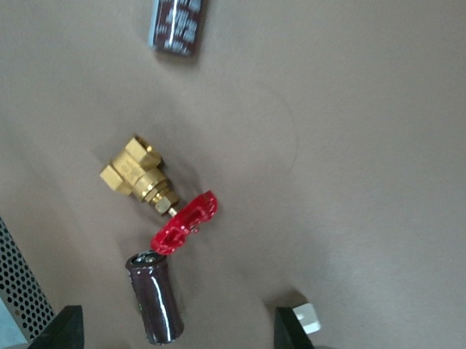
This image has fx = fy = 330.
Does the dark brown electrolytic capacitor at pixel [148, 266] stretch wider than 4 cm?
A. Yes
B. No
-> B
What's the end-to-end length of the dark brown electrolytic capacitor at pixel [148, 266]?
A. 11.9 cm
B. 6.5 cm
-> B
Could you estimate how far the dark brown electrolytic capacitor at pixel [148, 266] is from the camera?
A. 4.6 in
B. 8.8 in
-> B
